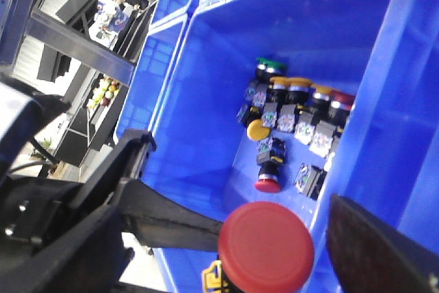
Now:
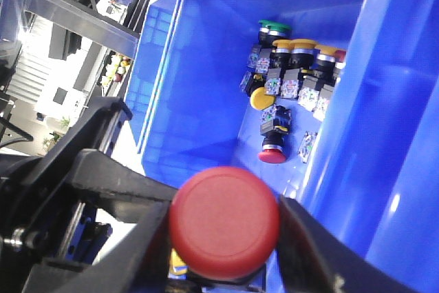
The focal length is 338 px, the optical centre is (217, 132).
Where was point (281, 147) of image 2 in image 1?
[277, 178]
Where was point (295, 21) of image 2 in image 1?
[290, 61]
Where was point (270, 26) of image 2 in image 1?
[267, 64]
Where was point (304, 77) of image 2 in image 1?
[300, 113]
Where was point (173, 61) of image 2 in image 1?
[174, 91]
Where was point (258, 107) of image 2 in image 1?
[254, 138]
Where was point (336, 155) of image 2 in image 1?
[345, 188]
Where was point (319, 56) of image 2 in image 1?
[315, 95]
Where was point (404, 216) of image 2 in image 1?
hidden
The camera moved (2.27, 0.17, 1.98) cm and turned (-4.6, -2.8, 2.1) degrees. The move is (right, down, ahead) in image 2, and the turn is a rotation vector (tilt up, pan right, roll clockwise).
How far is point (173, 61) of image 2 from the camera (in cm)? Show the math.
Match in image 1: (174, 91)
Lens distortion: small
Corrected for the turn = (174, 91) rotated by (4.6, 2.8, -2.1) degrees = (188, 65)
Disparity in x = 188 - 173 = 15 px
Pixels from centre = 188 - 217 = -29 px
Depth = (focal length * move right - pixels from centre * move ahead) / disparity = (338 * 2.27 - (-29) * 1.98) / 15 = (767.26 - (-57.42)) / 15 = 824.68 / 15 = 55.0 cm
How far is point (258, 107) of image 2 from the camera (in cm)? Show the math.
Match in image 1: (254, 138)
Lens distortion: small
Corrected for the turn = (254, 138) rotated by (4.6, 2.8, -2.1) degrees = (271, 109)
Disparity in x = 271 - 258 = 13 px
Pixels from centre = 271 - 217 = 54 px
Depth = (focal length * move right - pixels from centre * move ahead) / disparity = (338 * 2.27 - 54 * 1.98) / 13 = (767.26 - 106.92) / 13 = 660.34 / 13 = 50.8 cm
